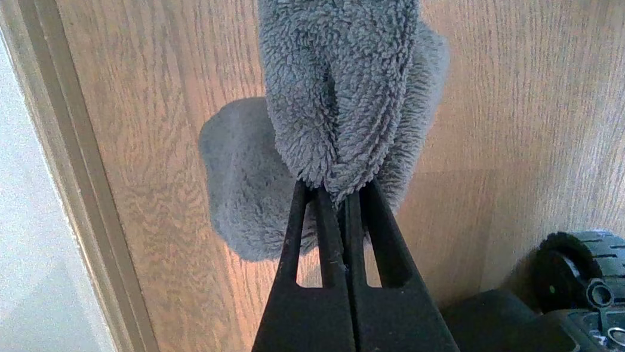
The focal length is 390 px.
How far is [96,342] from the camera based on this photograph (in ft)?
1.525

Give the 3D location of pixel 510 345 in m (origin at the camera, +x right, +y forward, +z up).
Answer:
(0.188, 0.371, -0.162)

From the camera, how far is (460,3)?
42.0 centimetres

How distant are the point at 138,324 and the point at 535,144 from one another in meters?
0.582

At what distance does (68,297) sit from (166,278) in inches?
5.54

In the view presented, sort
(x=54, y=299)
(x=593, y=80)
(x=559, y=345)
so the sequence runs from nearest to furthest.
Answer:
(x=559, y=345) → (x=54, y=299) → (x=593, y=80)

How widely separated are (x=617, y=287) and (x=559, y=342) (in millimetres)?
124

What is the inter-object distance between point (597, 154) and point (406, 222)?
248mm

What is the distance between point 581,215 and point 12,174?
66.2 cm

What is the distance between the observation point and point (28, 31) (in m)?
0.357

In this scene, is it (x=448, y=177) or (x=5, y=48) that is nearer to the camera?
(x=5, y=48)

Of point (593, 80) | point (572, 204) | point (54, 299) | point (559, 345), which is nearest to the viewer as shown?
point (559, 345)

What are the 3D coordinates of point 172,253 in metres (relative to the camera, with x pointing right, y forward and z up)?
(-0.194, 0.528, -0.106)

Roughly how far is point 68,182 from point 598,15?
1.955ft

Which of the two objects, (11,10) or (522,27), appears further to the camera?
(522,27)

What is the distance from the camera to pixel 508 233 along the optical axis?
536 millimetres

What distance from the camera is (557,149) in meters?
0.489

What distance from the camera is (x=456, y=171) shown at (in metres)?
0.498

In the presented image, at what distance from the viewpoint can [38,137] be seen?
1.242 ft

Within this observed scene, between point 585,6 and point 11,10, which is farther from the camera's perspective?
point 585,6

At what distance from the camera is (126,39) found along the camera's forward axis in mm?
415

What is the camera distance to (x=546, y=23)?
0.430 meters

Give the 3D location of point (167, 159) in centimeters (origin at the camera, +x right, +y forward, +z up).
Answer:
(-17.9, 47.3, 2.0)
